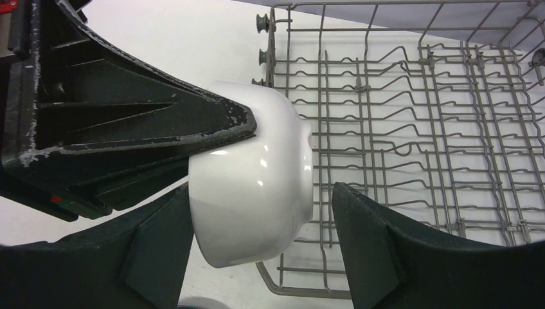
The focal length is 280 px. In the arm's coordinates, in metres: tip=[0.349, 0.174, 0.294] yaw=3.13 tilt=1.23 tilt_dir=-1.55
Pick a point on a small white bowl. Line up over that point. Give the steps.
Small white bowl: at (250, 177)
Spot straight below the gripper: (264, 188)
Offset right in the image ≈ -0.003 m
Offset up in the image ≈ -0.003 m
Image right, in the arm's axes = (cos(yaw), sin(yaw)) = (cos(3.13), sin(3.13)) = (-1.000, 0.012)
Image up, in the arm's axes = (-sin(yaw), cos(yaw)) = (-0.012, -1.000)
Move = offset right × image right + offset up × image up = -0.003 × (-1.000, 0.012) + (-0.003) × (-0.012, -1.000) = (0.003, 0.003) m
Target = tip + move = (0.349, 0.174) + (0.003, 0.003) = (0.352, 0.177) m
Distance to move = √(0.003² + 0.003²) = 0.004 m
Lined up before the move (within 0.02 m)? 0.004 < 0.02, so yes
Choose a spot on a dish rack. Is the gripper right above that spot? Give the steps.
Dish rack: at (419, 102)
Spot straight below the gripper: (264, 188)
Offset right in the image ≈ 0.237 m
Offset up in the image ≈ 0.215 m
Image right, in the arm's axes = (cos(yaw), sin(yaw)) = (cos(3.13), sin(3.13)) = (-1.000, 0.012)
Image up, in the arm's axes = (-sin(yaw), cos(yaw)) = (-0.012, -1.000)
Move = offset right × image right + offset up × image up = 0.237 × (-1.000, 0.012) + 0.215 × (-0.012, -1.000) = (-0.240, -0.212) m
Target = tip + move = (0.349, 0.174) + (-0.240, -0.212) = (0.109, -0.038) m
Distance to move = √((-0.240)² + (-0.212)²) = 0.320 m
Lined up (within 0.02 m)? 0.320 ≥ 0.02, so no
